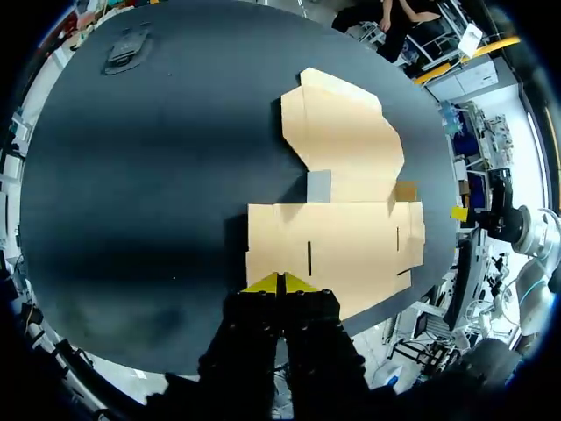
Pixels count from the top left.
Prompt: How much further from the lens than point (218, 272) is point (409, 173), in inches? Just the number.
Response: 5.5

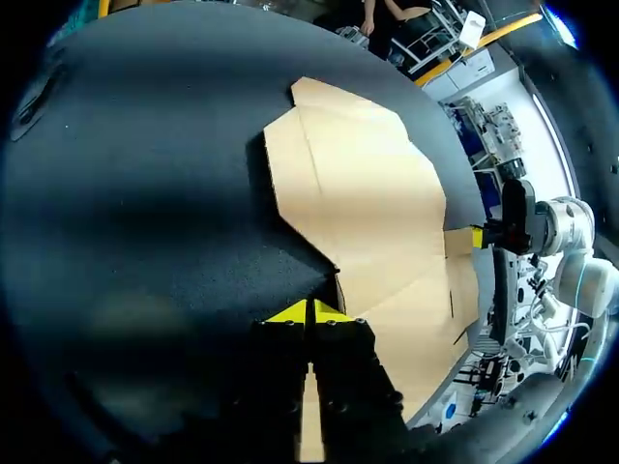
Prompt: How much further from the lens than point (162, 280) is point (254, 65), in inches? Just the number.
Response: 2.4

